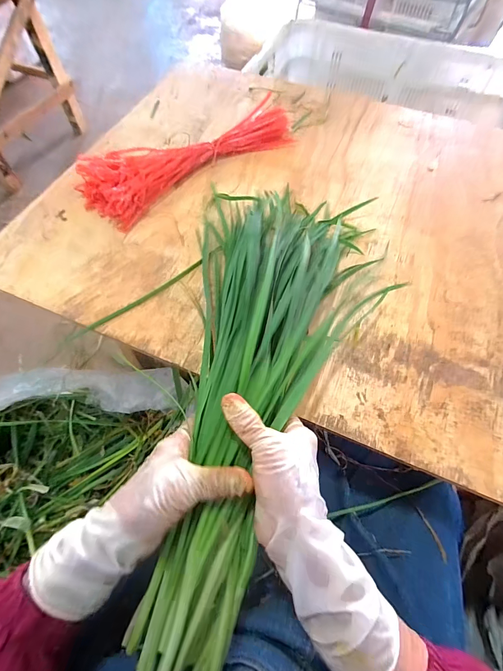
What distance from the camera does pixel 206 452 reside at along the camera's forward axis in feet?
0.861

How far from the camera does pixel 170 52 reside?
5.698ft

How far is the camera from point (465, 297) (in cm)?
39.4

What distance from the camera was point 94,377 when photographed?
459mm

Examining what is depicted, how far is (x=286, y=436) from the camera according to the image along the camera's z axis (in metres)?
0.241

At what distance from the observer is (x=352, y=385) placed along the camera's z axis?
344 mm

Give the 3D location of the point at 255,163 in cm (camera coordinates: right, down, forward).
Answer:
(0.6, -27.2, 50.5)

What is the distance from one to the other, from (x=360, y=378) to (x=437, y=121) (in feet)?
1.700

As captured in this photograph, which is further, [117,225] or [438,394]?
[117,225]

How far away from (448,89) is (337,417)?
3.367ft

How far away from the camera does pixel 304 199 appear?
1.539ft

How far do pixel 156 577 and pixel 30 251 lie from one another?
0.423 m

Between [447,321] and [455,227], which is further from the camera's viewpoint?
[455,227]

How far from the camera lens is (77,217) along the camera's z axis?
1.505 ft

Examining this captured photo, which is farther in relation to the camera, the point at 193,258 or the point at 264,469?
the point at 193,258

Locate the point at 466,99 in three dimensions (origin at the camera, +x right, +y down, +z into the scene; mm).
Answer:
(579, -634, 855)

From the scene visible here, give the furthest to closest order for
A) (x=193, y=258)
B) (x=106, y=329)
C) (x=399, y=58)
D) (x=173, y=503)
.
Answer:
(x=399, y=58)
(x=193, y=258)
(x=106, y=329)
(x=173, y=503)

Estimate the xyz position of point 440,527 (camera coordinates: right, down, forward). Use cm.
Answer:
(22.2, 22.6, 37.3)

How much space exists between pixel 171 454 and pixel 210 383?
67mm

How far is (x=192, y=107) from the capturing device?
0.576 metres

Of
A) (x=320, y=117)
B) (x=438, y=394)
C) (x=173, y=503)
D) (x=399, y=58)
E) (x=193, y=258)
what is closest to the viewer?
(x=173, y=503)

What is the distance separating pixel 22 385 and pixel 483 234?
666 mm

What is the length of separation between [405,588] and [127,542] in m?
0.289
